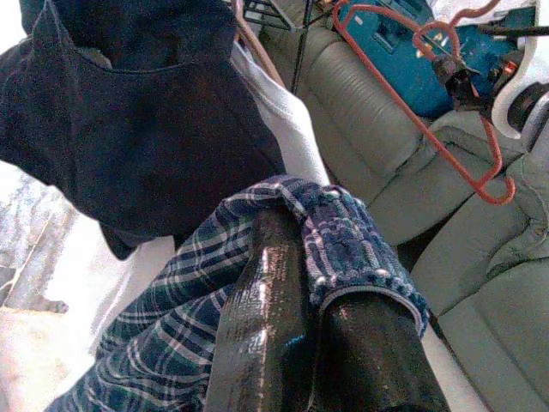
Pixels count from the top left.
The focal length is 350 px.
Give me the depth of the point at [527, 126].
31 centimetres.
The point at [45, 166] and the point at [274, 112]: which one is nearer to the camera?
The point at [274, 112].
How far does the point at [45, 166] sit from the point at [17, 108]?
4 centimetres.
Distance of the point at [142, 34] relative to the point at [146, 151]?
7 centimetres.
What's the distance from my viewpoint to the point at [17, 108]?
25 centimetres.
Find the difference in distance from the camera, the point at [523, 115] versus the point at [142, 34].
10 centimetres.
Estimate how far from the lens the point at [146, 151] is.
23 centimetres.
